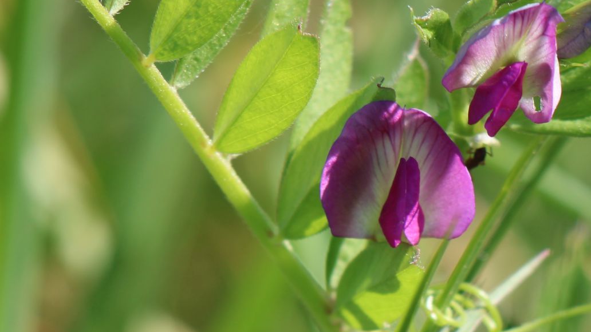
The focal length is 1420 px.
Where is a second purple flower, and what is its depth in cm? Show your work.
Pixel: (510, 68)
Opposite edges: (471, 123), (553, 8)
Size in the image = √((553 - 471)² + (123 - 8)²) = 141 px
Physical size ≈ 1.3 cm
Depth = focal length × physical size / size in the image = 1420 × 1.3 / 141 = 13.1 cm
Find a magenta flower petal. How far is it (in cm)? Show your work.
Pixel: (395, 178)
Opposite edges: (328, 153), (472, 208)
Size in the image = √((472 - 328)² + (208 - 153)²) = 154 px
Physical size ≈ 1.4 cm
Depth = focal length × physical size / size in the image = 1420 × 1.4 / 154 = 12.9 cm
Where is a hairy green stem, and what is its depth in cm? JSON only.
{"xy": [479, 241], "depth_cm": 14.1}
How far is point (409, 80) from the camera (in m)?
0.154
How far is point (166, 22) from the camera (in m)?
0.146
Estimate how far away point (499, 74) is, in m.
0.132
